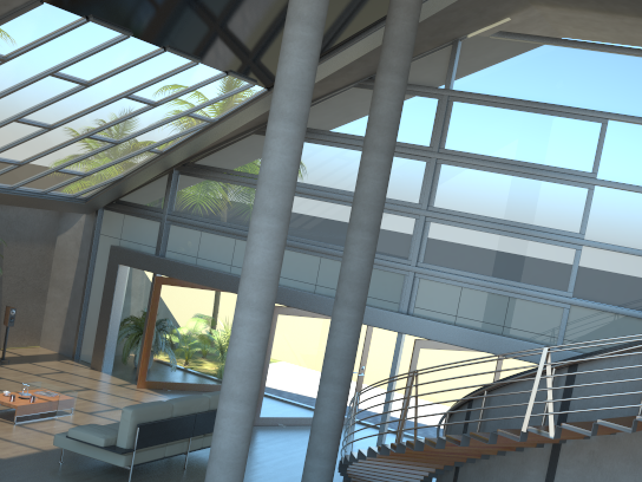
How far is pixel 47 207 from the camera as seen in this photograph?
18.6 meters

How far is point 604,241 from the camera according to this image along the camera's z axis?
15121mm

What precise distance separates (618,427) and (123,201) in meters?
12.4

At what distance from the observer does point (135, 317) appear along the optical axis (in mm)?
19879

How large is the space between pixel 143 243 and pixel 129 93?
4.97 meters

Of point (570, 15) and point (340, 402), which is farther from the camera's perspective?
point (570, 15)

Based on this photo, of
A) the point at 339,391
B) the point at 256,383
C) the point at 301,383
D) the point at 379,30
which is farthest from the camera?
the point at 301,383

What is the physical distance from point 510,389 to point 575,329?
4172 millimetres

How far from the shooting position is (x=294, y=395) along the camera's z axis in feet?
56.7

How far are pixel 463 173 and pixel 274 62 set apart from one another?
334 centimetres

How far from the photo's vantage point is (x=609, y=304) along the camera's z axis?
15073 mm

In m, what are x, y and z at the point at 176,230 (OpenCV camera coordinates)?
(-2.53, -0.16, 18.61)

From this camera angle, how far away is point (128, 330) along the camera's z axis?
20.3 m

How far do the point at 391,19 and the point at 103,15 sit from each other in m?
3.25

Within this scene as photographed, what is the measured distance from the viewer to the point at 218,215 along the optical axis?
18100mm

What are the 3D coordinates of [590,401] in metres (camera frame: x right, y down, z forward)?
(2.74, 1.62, 10.41)

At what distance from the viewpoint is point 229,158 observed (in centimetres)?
1807

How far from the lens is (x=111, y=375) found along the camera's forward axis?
18950mm

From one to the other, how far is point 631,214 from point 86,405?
8.69 metres

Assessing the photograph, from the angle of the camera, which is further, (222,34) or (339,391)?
(222,34)

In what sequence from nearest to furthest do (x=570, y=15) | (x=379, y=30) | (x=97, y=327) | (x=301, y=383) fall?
(x=379, y=30)
(x=570, y=15)
(x=301, y=383)
(x=97, y=327)

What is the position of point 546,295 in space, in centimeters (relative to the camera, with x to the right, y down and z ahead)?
(335, 81, 1533)
